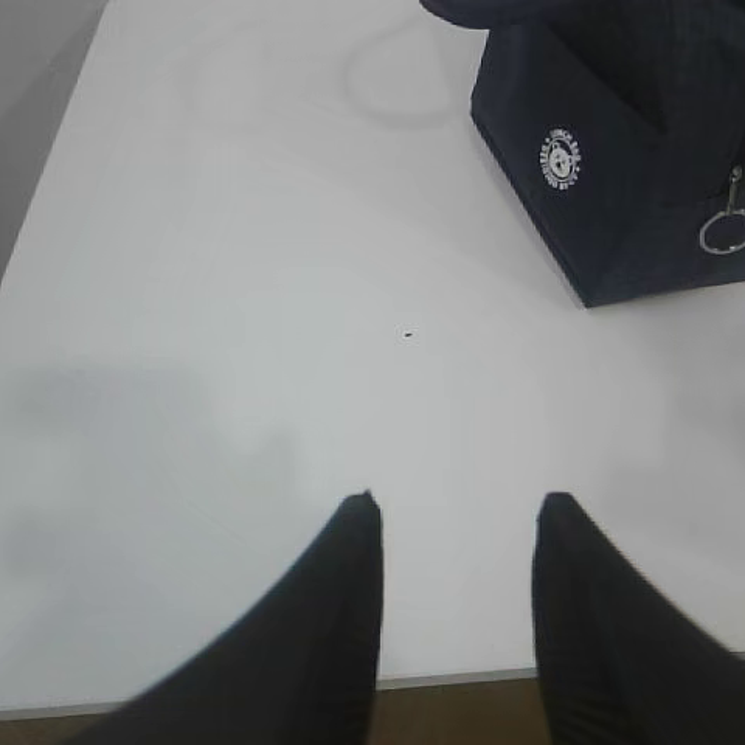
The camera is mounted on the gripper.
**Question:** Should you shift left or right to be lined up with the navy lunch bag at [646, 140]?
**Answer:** right

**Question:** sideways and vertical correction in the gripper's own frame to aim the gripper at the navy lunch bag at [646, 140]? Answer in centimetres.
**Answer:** right: 9.5 centimetres / up: 3.5 centimetres

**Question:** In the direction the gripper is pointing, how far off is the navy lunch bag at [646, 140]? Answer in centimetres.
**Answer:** 29.1 centimetres

